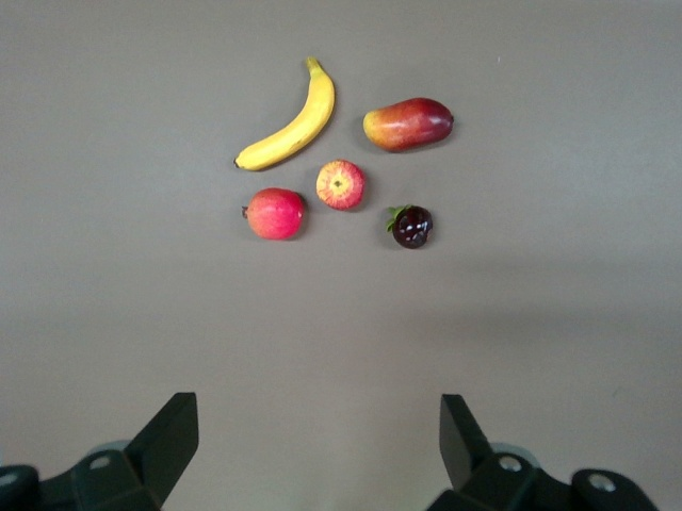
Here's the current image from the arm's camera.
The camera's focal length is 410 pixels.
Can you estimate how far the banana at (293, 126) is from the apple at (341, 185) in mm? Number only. 116
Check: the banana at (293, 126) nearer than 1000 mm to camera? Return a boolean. True
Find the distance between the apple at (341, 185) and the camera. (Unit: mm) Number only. 562
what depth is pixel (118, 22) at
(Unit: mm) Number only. 623
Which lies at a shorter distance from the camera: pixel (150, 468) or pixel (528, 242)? pixel (150, 468)
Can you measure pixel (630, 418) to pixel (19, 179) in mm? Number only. 1040
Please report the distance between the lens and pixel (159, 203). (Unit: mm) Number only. 653
